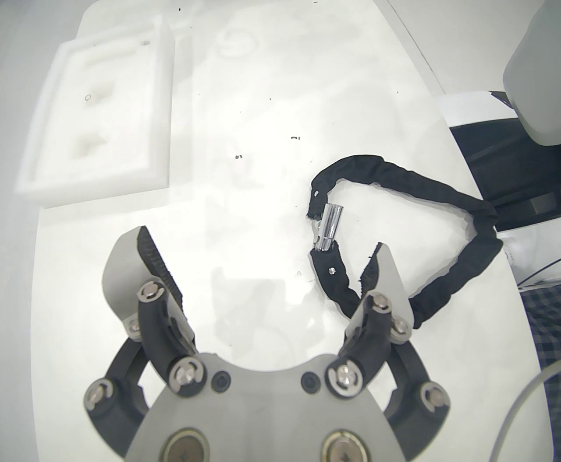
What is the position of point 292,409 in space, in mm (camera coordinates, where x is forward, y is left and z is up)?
(53, -6, -46)

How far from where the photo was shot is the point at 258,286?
0.237 m

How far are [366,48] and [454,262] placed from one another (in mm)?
343

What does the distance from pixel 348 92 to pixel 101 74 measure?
0.382m

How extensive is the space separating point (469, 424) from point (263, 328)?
231mm

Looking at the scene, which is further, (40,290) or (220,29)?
(220,29)

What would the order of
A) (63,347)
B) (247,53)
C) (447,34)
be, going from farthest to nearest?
(447,34), (247,53), (63,347)

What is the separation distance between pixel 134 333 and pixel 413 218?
282mm

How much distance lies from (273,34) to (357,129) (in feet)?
0.773

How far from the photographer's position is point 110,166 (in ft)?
0.820

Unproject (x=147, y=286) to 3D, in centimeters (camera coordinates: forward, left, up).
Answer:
(8.3, 4.9, -2.1)

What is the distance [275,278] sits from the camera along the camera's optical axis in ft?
0.780

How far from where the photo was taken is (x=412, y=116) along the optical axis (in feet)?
0.912

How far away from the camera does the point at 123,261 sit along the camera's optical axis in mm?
87

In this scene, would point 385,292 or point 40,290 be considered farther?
point 40,290

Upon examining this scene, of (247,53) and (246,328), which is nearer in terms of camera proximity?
(246,328)

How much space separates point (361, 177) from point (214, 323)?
0.786 feet

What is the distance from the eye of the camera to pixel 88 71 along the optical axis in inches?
12.22

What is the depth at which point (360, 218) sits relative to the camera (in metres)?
0.247

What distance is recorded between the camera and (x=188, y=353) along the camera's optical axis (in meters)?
0.069

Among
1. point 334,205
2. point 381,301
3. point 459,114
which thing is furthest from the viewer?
point 459,114

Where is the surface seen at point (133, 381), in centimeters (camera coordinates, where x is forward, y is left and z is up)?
(7.3, 4.9, -5.4)

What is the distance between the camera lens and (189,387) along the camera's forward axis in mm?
55
